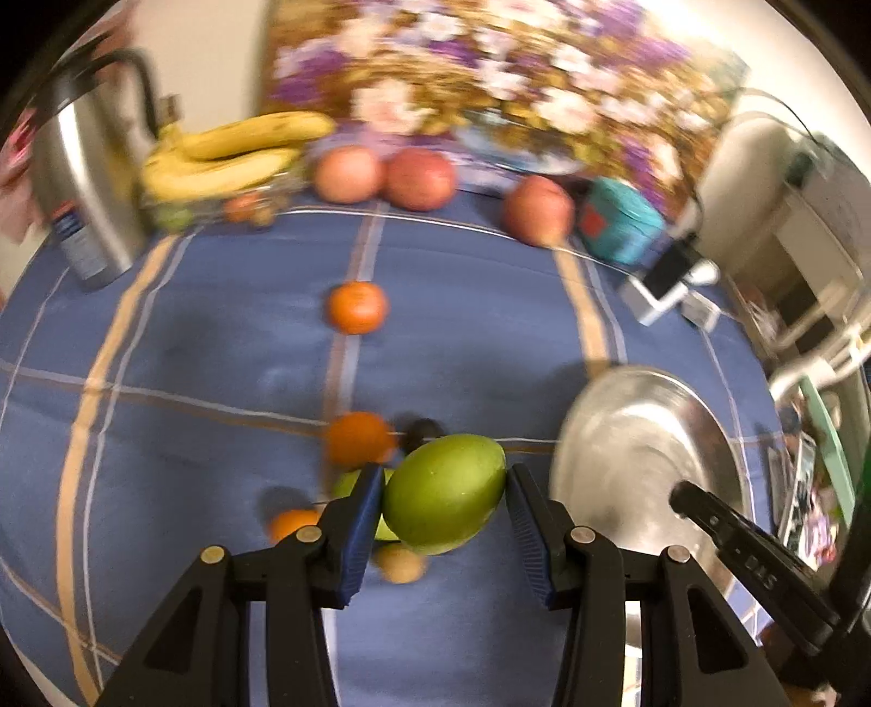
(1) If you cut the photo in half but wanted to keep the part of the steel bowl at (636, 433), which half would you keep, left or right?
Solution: Right.
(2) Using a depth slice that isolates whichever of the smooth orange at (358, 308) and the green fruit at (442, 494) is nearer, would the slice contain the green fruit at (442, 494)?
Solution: Yes.
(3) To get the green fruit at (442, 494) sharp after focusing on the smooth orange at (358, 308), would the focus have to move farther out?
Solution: No.
